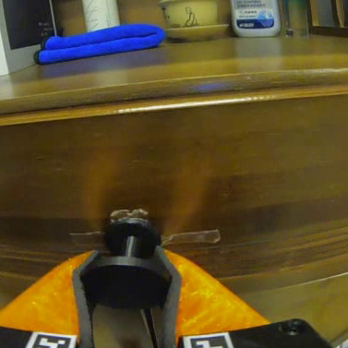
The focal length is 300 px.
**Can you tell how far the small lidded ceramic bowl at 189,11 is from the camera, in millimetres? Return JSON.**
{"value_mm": 290}

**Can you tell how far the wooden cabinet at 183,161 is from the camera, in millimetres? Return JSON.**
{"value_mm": 126}

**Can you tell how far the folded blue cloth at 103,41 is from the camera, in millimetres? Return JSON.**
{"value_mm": 270}

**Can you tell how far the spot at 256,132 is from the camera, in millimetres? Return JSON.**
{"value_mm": 119}

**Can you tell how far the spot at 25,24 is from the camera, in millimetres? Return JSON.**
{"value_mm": 261}

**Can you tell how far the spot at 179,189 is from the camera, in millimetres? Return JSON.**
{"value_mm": 134}

